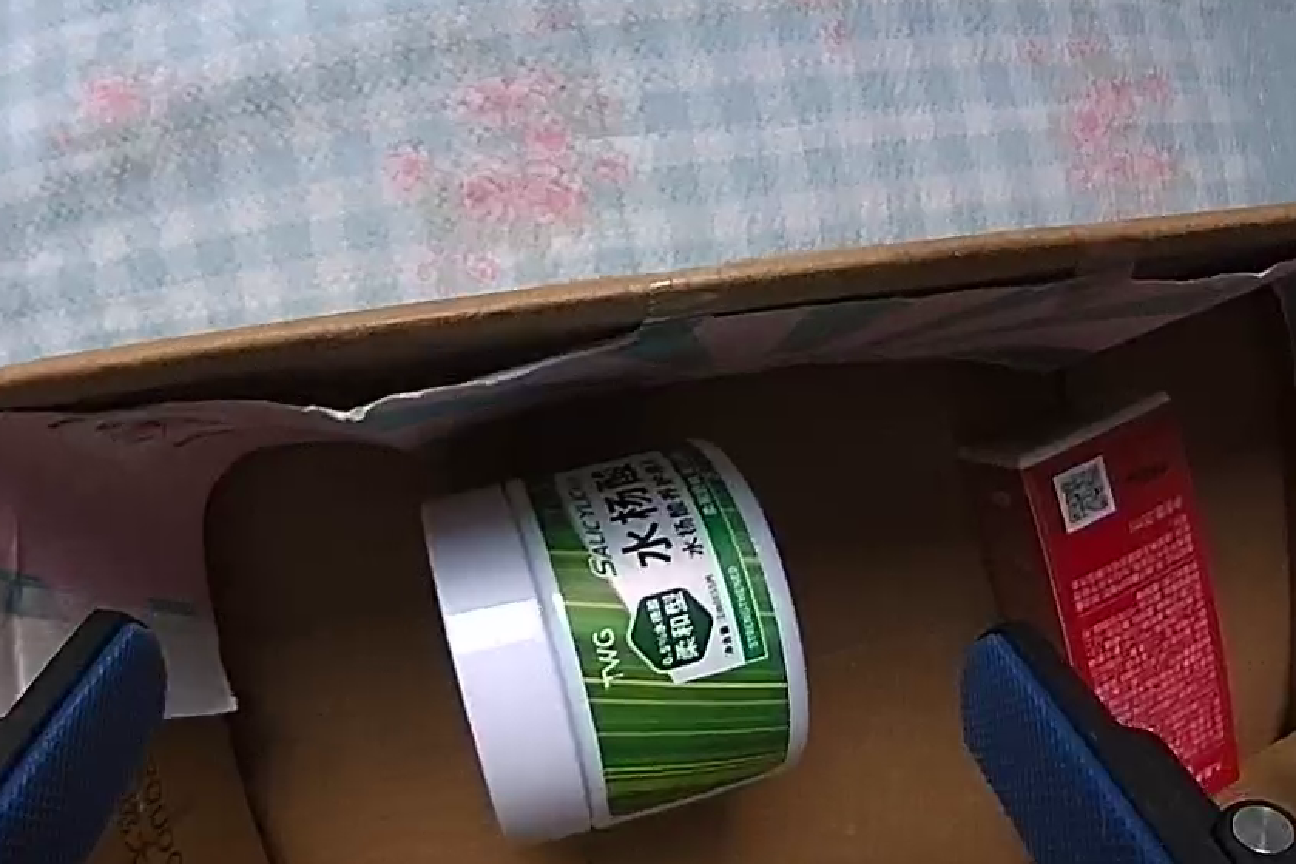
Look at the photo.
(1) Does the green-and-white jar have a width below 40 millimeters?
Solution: No.
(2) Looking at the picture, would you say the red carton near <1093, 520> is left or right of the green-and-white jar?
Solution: right
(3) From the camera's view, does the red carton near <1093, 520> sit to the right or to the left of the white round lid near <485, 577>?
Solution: right
